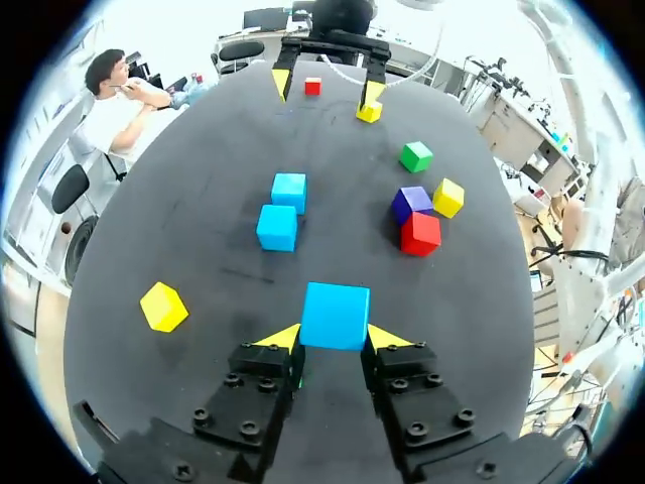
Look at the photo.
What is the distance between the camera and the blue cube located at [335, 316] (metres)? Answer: 0.091 metres
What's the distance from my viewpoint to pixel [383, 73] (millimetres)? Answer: 179 millimetres
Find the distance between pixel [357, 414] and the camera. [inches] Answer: 5.3 inches
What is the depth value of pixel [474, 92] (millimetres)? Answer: 1468 millimetres
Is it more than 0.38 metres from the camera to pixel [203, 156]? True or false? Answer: false
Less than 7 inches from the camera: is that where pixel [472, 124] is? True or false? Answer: false
